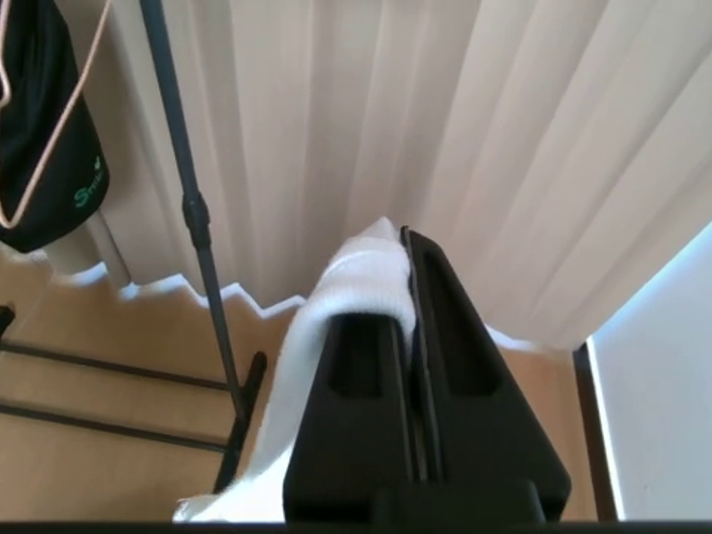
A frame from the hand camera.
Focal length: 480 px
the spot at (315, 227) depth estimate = 1.3 m
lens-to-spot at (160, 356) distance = 1.4 m
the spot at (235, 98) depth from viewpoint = 1.0 m
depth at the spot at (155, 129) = 1.0 m
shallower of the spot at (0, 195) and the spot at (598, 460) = the spot at (0, 195)
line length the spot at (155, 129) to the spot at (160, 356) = 0.7 m
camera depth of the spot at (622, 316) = 1.3 m
